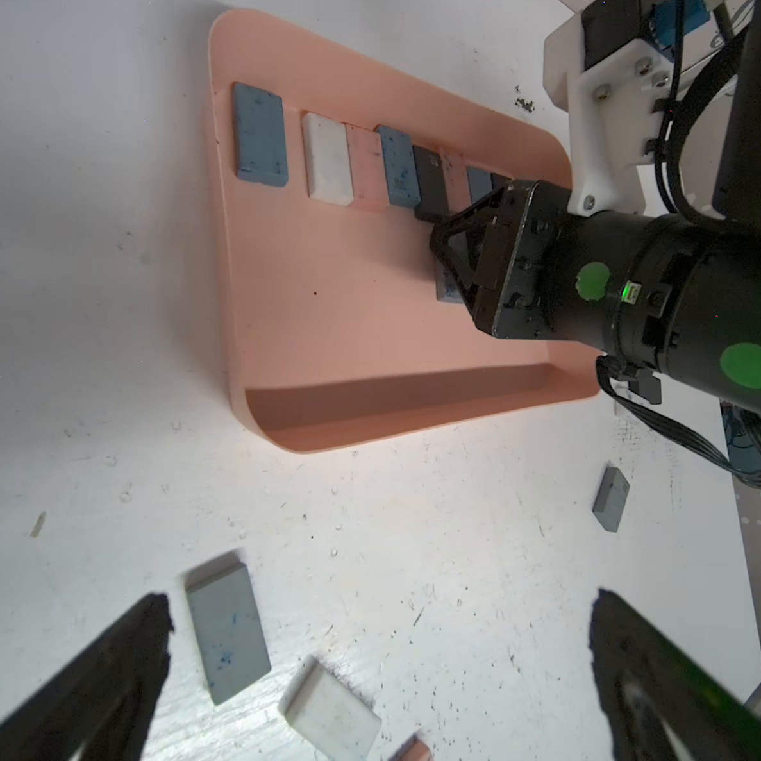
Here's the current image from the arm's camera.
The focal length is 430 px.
Q1. Compared with the jaws, is the off-white eraser near column 326, row 147 on the left or the right?
A1. left

Q2. Across and up/down, how far is the grey-blue eraser near column 261, row 163 from where the TCP is pointing, in m?
A2. left: 0.057 / up: 0.076

Q3. Calculate the gripper-frame translation, excluding approach, that aligns the gripper with the pink eraser near column 364, row 140. Report lengths in m.
A3. left: 0.007 / up: 0.085

Q4. How far must the end effector move forward until its tips are level with the off-white eraser near column 326, row 147, in m? Leave out the unit.
A4. 0.205

Q5. how much left or right till im lined up with the grey eraser near column 612, row 492
Report lengths in m.
A5. right: 0.197

